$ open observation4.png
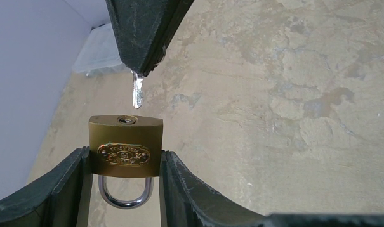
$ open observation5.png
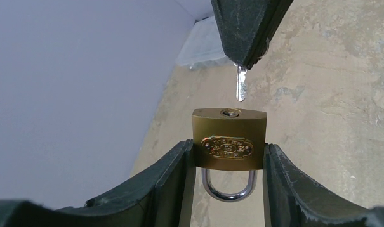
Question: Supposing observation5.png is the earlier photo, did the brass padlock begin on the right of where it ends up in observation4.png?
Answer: yes

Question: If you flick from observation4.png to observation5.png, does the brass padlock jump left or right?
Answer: right

